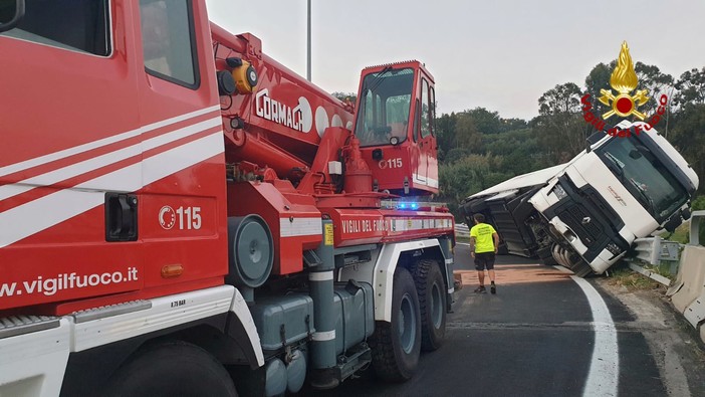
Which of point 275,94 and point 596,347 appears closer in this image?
point 275,94

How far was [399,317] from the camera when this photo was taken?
580 cm

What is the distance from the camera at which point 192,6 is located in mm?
3197

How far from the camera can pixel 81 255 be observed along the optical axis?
2.26m

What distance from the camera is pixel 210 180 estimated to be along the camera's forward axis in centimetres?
304

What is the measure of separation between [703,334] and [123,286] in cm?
634

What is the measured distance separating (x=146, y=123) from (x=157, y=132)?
0.07 metres

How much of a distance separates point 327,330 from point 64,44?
2802mm

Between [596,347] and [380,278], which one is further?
[596,347]

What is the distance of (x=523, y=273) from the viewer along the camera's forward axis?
1505cm

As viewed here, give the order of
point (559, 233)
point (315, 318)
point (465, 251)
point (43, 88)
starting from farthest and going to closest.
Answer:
point (465, 251) → point (559, 233) → point (315, 318) → point (43, 88)

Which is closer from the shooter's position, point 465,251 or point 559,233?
point 559,233

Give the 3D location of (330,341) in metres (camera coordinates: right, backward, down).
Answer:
(-0.16, -4.38, 1.09)

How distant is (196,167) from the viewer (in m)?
2.94

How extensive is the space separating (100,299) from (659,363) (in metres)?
5.75

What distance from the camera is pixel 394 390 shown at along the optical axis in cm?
550

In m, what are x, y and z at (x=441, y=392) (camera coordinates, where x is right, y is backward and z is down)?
(0.83, -5.34, 1.80)

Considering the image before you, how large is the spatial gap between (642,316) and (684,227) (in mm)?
17665

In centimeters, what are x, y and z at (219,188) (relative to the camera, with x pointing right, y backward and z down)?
(-72, -312, -5)

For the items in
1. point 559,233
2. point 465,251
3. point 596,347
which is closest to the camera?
point 596,347

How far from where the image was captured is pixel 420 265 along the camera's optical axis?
268 inches

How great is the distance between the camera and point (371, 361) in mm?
5484

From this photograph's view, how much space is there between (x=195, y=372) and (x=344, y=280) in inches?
101
